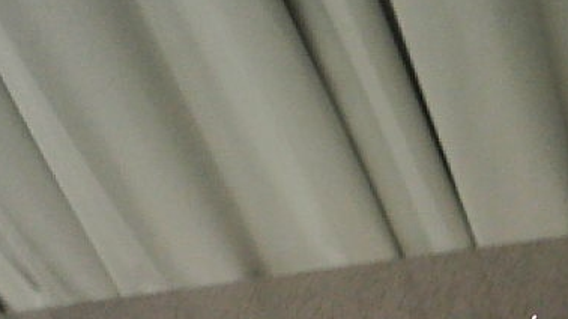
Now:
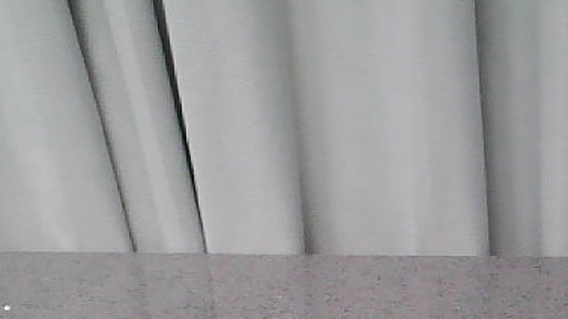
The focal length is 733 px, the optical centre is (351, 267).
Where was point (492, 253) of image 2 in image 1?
out of view
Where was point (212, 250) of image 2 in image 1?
[482, 242]
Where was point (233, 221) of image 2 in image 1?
[501, 211]
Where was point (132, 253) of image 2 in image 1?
[401, 260]
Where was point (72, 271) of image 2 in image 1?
[348, 292]
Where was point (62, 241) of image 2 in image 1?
[330, 256]
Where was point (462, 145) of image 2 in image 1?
out of view
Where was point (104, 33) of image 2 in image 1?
[329, 43]
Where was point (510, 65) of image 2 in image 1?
out of view
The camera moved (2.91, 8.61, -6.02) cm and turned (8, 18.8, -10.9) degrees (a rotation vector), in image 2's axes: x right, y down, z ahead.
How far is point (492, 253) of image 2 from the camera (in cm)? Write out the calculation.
In image 1: out of view, so can't triangulate
Depth by eye ≈ 64.9 cm
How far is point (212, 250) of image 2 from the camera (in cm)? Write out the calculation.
In image 1: (482, 242)
Lens distortion: small
Without the rotation = (482, 242) rotated by (-8, -18.8, 10.9) degrees = (233, 347)
Shift in y = 347 - 250 = 97 px
Pixels from centre = 347 - 267 = 80 px
Depth = (focal length · move down - pixels from centre · move ahead) / shift = (733 · 8.61 - 80 · (-6.02)) / 97 = (6311.13 - (-481.6)) / 97 = 6792.73 / 97 = 70.0 cm
